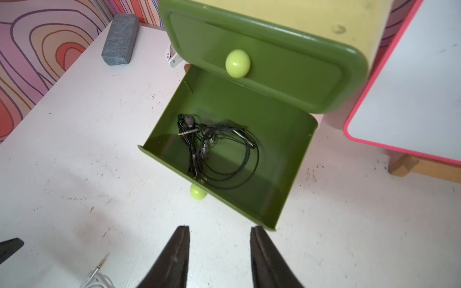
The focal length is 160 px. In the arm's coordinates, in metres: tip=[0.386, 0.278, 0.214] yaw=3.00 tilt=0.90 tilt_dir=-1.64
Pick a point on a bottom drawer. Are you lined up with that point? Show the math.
Bottom drawer: pixel (209, 97)
Going straight down, the gripper lands at: (233, 227)
Error right in the picture: about -0.036 m
Error up in the picture: about 0.189 m
Picture right, in the arm's axes = (cos(yaw), sin(yaw)) = (cos(3.00), sin(3.00)) = (-0.990, 0.141)
Picture up, in the arm's axes = (-sin(yaw), cos(yaw)) = (-0.141, -0.990)
Move = error right * picture right + error up * picture up = -0.036 * (-0.990, 0.141) + 0.189 * (-0.141, -0.990) = (0.009, -0.192) m
Target = tip + move = (0.386, 0.278) + (0.009, -0.192) = (0.395, 0.086) m
Distance to move = sqrt(0.009^2 + (-0.192)^2) = 0.192 m
Lined up (within 0.02 m)? 0.192 >= 0.02, so no
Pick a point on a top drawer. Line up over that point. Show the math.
Top drawer: pixel (306, 69)
Going straight down, the gripper lands at: (233, 227)
Error right in the picture: about 0.069 m
Error up in the picture: about 0.117 m
Picture right, in the arm's axes = (cos(yaw), sin(yaw)) = (cos(3.00), sin(3.00)) = (-0.990, 0.141)
Picture up, in the arm's axes = (-sin(yaw), cos(yaw)) = (-0.141, -0.990)
Move = error right * picture right + error up * picture up = 0.069 * (-0.990, 0.141) + 0.117 * (-0.141, -0.990) = (-0.085, -0.106) m
Target = tip + move = (0.386, 0.278) + (-0.085, -0.106) = (0.301, 0.172) m
Distance to move = sqrt((-0.085)^2 + (-0.106)^2) = 0.136 m
Already lined up (within 0.02 m)? 0.136 >= 0.02, so no
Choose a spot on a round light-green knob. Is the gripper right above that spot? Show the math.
Round light-green knob: pixel (237, 60)
Going straight down, the gripper lands at: (233, 227)
Error right in the picture: about 0.012 m
Error up in the picture: about 0.136 m
Picture right, in the arm's axes = (cos(yaw), sin(yaw)) = (cos(3.00), sin(3.00)) = (-0.990, 0.141)
Picture up, in the arm's axes = (-sin(yaw), cos(yaw)) = (-0.141, -0.990)
Move = error right * picture right + error up * picture up = 0.012 * (-0.990, 0.141) + 0.136 * (-0.141, -0.990) = (-0.031, -0.133) m
Target = tip + move = (0.386, 0.278) + (-0.031, -0.133) = (0.355, 0.145) m
Distance to move = sqrt((-0.031)^2 + (-0.133)^2) = 0.137 m
Lined up (within 0.02 m)? 0.137 >= 0.02, so no
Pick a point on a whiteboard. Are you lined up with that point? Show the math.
Whiteboard: pixel (405, 117)
Going straight down, the gripper lands at: (233, 227)
Error right in the picture: about 0.245 m
Error up in the picture: about 0.134 m
Picture right, in the arm's axes = (cos(yaw), sin(yaw)) = (cos(3.00), sin(3.00)) = (-0.990, 0.141)
Picture up, in the arm's axes = (-sin(yaw), cos(yaw)) = (-0.141, -0.990)
Move = error right * picture right + error up * picture up = 0.245 * (-0.990, 0.141) + 0.134 * (-0.141, -0.990) = (-0.261, -0.098) m
Target = tip + move = (0.386, 0.278) + (-0.261, -0.098) = (0.125, 0.180) m
Distance to move = sqrt((-0.261)^2 + (-0.098)^2) = 0.279 m
Lined up (within 0.02 m)? 0.279 >= 0.02, so no
